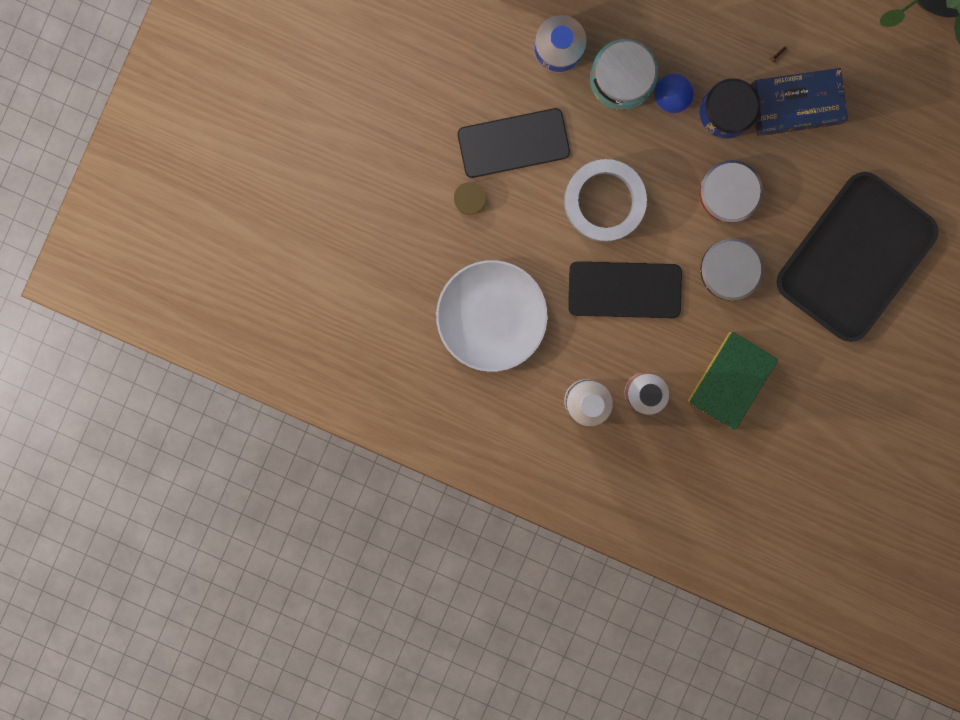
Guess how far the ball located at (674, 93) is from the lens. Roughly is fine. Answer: 3.8m
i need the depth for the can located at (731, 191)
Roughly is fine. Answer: 3.8m
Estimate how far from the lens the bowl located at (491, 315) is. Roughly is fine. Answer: 3.9m
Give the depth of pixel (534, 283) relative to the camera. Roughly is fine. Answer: 3.8m
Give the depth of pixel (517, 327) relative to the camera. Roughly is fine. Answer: 3.9m
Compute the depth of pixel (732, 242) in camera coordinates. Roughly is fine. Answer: 3.8m
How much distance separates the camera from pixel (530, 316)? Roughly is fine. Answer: 3.9m
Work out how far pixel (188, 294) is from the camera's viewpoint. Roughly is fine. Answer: 3.9m
